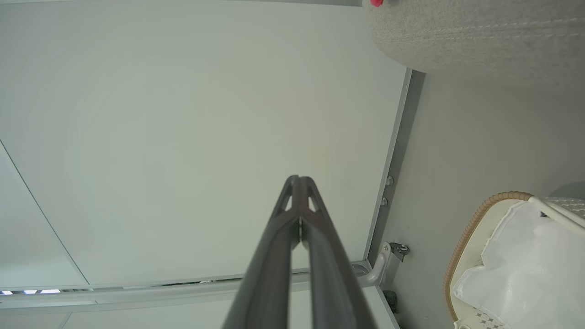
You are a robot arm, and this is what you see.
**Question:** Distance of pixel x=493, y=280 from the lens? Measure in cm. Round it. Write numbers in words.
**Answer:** Thirty-nine centimetres

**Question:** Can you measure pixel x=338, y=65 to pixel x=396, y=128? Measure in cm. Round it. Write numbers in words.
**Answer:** Twenty-eight centimetres

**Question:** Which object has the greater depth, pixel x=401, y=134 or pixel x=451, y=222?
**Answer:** Pixel x=401, y=134

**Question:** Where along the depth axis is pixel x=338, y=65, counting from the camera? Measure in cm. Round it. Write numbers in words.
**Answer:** Sixty-two centimetres

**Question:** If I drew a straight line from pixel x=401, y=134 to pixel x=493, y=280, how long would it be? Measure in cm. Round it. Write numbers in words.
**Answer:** Fifty-four centimetres

